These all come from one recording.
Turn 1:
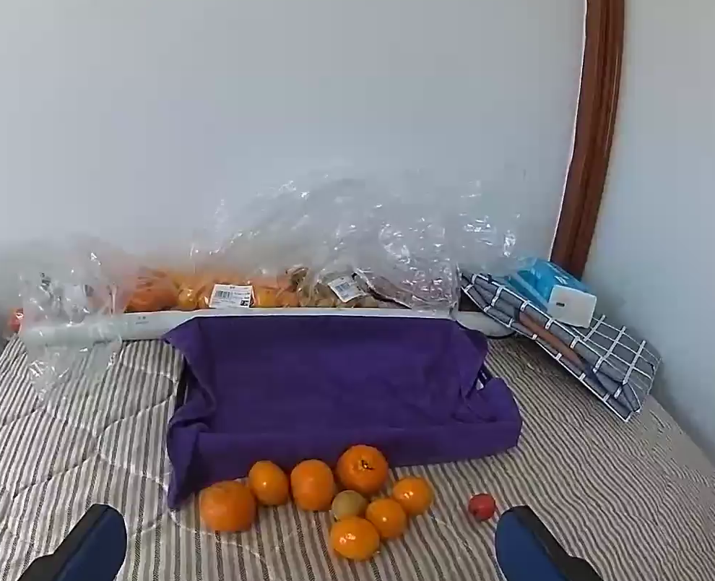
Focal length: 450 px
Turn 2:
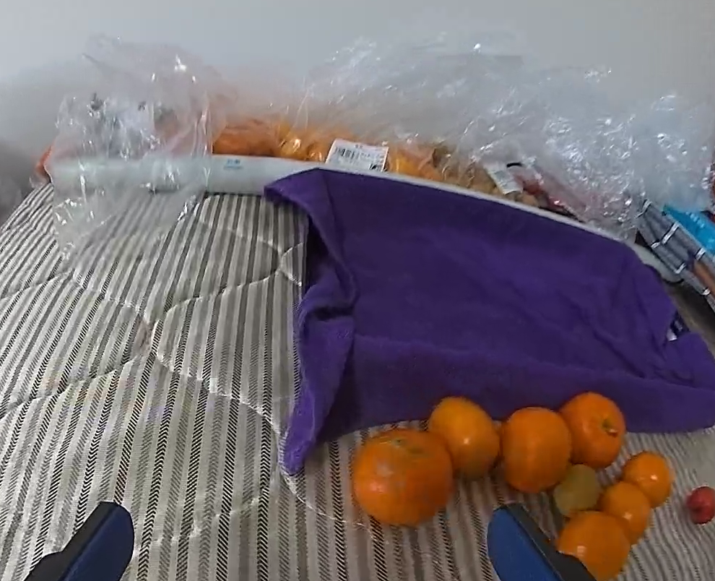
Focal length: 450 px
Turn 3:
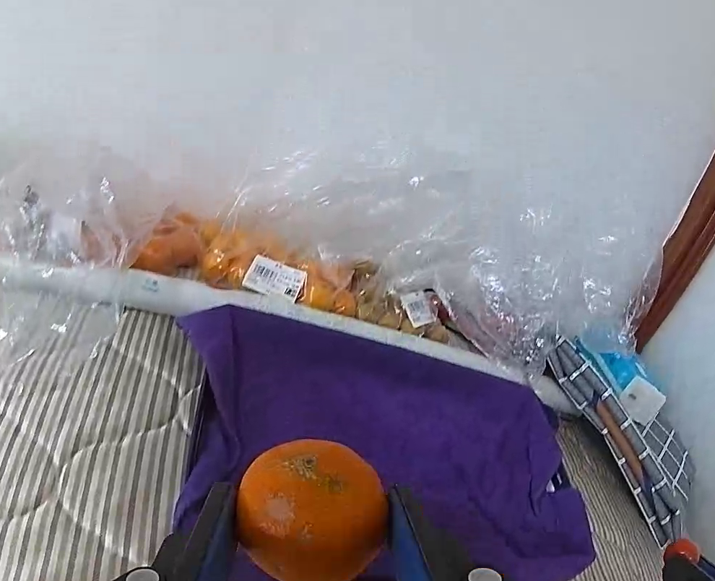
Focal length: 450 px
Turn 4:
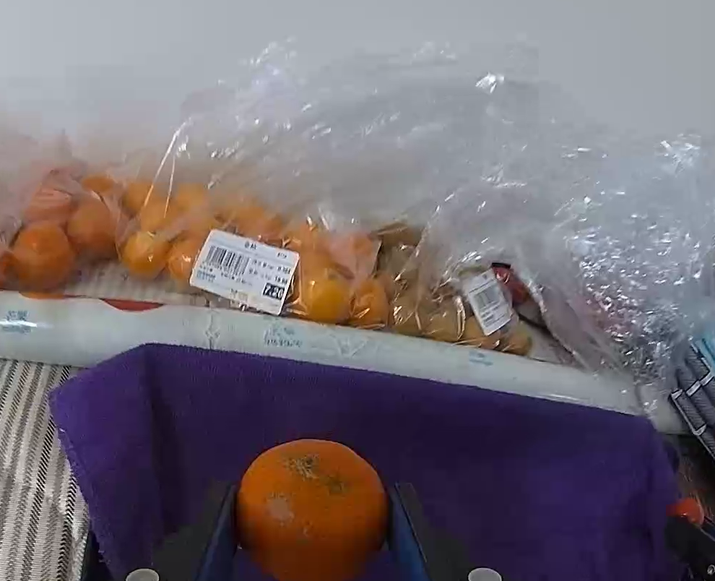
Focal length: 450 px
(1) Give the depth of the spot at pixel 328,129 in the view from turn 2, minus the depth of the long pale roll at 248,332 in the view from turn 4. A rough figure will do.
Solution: 247 mm
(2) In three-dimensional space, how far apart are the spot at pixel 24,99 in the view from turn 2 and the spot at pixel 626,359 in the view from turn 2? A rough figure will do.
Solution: 676 mm
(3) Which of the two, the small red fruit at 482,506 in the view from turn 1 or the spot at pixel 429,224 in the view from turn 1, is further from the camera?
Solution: The spot at pixel 429,224 in the view from turn 1
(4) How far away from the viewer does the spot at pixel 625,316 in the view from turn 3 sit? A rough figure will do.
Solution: 404 mm
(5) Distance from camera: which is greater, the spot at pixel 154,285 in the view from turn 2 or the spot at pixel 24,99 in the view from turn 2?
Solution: The spot at pixel 24,99 in the view from turn 2
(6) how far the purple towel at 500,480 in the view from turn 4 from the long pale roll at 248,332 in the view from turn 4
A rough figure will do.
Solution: 151 mm
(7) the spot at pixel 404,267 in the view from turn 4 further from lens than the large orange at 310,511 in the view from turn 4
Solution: Yes
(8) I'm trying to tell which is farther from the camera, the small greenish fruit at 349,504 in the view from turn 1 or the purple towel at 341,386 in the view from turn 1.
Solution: The purple towel
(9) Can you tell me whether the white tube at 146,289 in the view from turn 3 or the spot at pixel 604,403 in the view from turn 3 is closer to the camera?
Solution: The white tube at 146,289 in the view from turn 3
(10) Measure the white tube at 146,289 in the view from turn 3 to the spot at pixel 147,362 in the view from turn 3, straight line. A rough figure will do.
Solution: 67 mm
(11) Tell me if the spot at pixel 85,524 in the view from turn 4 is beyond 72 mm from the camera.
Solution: Yes
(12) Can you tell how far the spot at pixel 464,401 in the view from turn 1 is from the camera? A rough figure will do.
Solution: 461 mm
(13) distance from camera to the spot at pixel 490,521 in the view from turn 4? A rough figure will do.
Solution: 191 mm
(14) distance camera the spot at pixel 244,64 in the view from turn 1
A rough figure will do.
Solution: 564 mm
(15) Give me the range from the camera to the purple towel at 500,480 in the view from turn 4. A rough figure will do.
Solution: 213 mm
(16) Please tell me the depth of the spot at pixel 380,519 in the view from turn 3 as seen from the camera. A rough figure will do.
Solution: 101 mm
